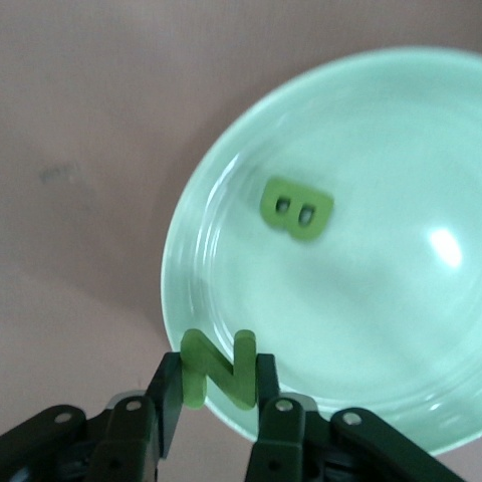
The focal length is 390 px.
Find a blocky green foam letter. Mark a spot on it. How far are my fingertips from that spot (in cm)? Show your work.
Where the fingertips would meet: at (217, 392), depth ≈ 16.4 cm
Blocky green foam letter: at (202, 360), depth ≈ 14.8 cm
Forward = object depth − fingertip depth = 14.8 − 16.4 = -1.6 cm
Right of the fingertips ≈ -0.5 cm
Down from the fingertips ≈ -1.8 cm
Straight-line distance = √(forward² + right² + down²) = √((-1.6)² + (-0.5)² + (-1.8)²) = 2.5 cm
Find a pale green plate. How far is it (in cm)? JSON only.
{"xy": [416, 315], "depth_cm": 19.8}
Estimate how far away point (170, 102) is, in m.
0.170
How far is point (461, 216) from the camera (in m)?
0.182
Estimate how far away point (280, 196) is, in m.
0.172
